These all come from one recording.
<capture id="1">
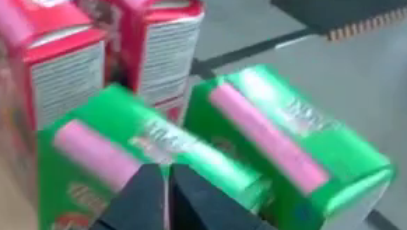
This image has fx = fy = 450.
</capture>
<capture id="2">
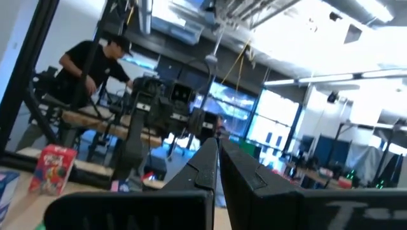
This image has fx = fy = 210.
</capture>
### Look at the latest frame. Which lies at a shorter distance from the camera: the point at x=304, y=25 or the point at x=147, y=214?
the point at x=147, y=214

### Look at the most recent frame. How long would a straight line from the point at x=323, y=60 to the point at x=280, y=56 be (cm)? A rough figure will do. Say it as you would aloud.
seventy-one centimetres

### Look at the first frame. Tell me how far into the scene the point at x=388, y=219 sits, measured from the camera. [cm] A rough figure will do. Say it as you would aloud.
one hundred seventy centimetres

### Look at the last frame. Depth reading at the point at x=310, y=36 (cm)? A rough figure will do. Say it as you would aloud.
two hundred ninety-eight centimetres

